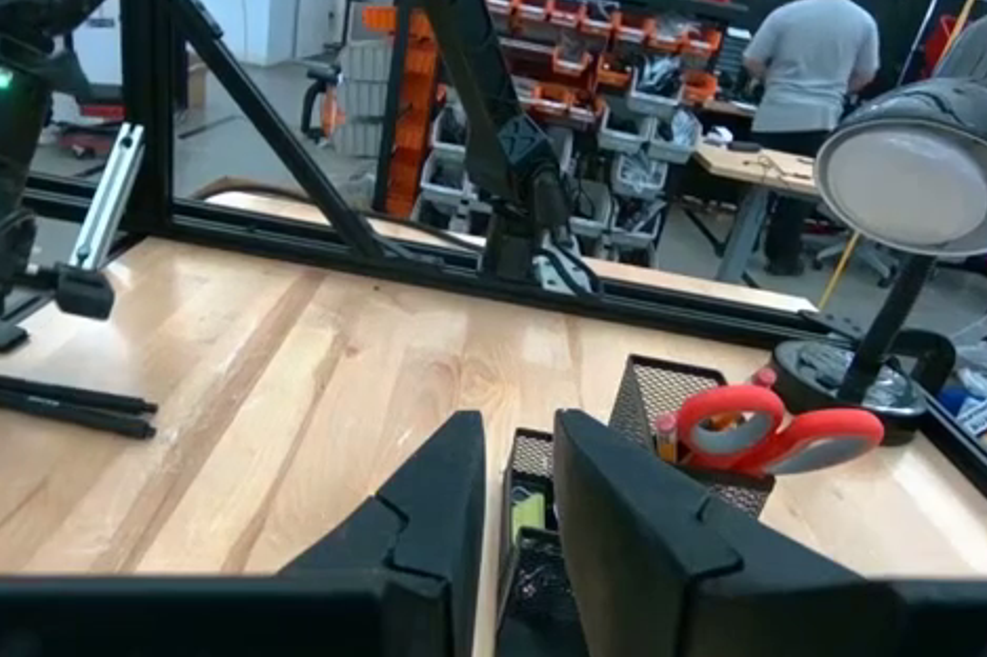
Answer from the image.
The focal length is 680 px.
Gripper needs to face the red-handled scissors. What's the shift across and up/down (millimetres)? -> Shift 110mm right and 80mm down.
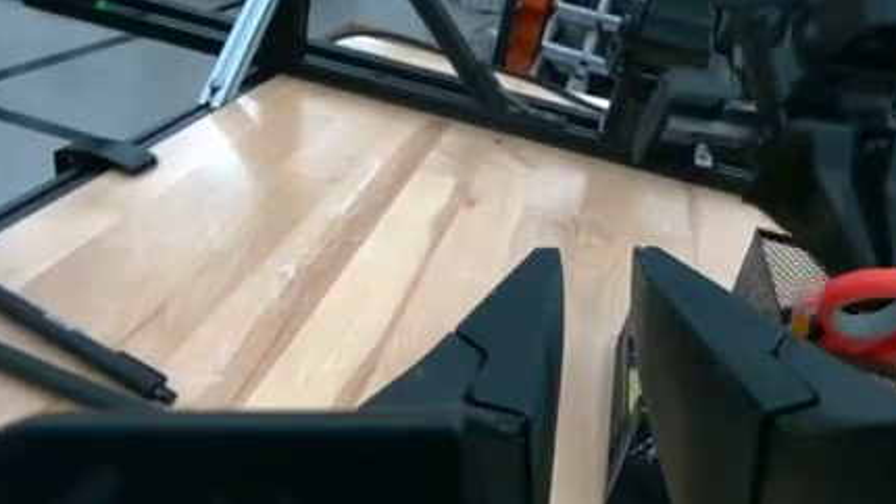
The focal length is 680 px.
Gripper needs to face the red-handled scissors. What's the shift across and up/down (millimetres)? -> Shift 120mm right and 85mm down.
